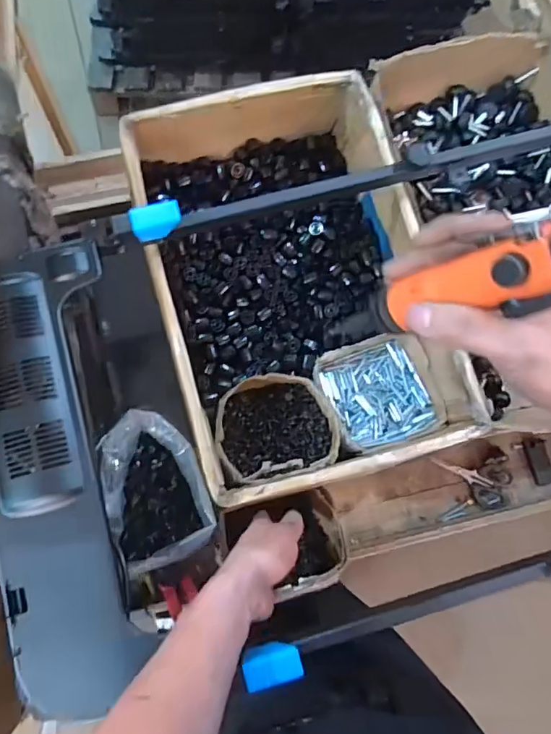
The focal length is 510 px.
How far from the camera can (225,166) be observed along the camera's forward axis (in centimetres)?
76.6

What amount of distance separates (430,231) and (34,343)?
0.42 meters

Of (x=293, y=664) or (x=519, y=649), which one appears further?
(x=519, y=649)

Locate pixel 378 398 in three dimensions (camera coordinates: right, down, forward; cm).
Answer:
(14.7, 4.5, 75.3)

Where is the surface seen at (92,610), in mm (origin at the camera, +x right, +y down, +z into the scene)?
(-182, 240, 490)

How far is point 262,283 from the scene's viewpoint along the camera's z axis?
0.77 metres

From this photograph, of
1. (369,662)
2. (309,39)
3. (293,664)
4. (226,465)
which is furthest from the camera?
(309,39)

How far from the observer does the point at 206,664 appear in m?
0.41

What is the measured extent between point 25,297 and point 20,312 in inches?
0.70

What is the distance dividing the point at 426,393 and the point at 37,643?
0.56 metres

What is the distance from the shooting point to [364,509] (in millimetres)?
801

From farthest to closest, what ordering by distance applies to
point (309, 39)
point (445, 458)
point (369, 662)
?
1. point (309, 39)
2. point (445, 458)
3. point (369, 662)

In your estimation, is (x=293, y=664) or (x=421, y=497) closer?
(x=293, y=664)

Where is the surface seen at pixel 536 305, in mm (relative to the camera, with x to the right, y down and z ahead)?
(156, -37, 320)

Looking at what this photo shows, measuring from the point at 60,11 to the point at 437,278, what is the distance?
6.256 feet

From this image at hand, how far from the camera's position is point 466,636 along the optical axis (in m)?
1.70

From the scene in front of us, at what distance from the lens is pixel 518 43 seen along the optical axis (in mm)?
810

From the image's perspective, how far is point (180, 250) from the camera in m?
0.74

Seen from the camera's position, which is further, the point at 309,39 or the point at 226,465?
the point at 309,39

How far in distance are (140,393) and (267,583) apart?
68.9 centimetres

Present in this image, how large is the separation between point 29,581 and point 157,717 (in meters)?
0.20

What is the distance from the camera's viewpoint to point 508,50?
817 millimetres

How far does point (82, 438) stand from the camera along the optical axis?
51.3 centimetres
